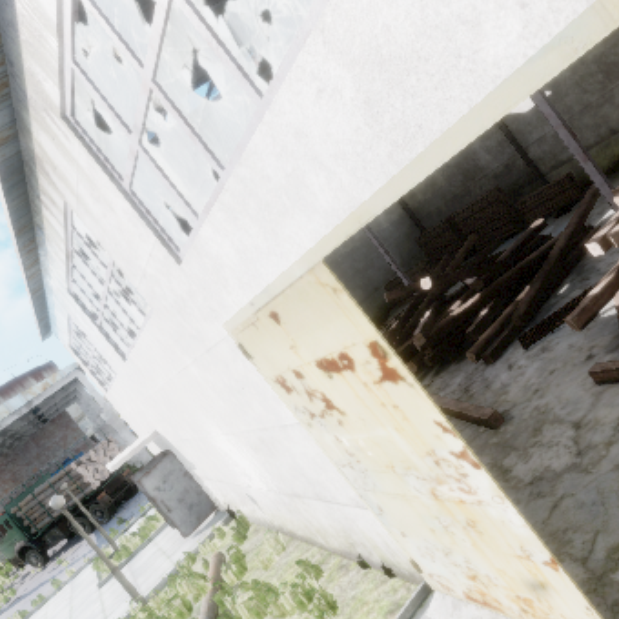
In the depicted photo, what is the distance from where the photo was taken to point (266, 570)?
37.6 ft

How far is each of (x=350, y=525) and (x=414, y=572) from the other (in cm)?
115

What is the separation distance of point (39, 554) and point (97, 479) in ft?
21.6

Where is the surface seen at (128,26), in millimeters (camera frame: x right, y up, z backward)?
(-2482, 3952, -8115)

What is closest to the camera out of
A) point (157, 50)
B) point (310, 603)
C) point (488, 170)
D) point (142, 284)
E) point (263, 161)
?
point (263, 161)

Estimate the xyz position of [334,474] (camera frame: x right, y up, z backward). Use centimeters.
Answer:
(33, -198, -726)

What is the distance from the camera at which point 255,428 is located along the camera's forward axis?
8.76 metres

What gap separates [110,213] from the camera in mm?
7533

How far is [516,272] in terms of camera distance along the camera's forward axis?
13748mm

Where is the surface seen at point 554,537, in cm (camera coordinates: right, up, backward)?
(265, -243, -620)

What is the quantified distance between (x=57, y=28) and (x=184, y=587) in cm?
1186

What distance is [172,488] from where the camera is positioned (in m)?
17.7

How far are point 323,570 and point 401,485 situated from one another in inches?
190

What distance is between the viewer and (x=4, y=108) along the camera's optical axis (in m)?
7.69

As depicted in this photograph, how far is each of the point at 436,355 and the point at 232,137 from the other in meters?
8.94

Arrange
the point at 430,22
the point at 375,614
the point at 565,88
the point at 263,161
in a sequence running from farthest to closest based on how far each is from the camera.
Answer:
the point at 565,88 → the point at 375,614 → the point at 263,161 → the point at 430,22

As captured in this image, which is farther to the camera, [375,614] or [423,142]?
[375,614]

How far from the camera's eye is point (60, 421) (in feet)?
184

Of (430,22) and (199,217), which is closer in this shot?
(430,22)

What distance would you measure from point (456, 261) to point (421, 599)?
379 inches

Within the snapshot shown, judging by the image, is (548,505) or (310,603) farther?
(310,603)

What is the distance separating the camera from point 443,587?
667 cm

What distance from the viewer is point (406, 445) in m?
5.02
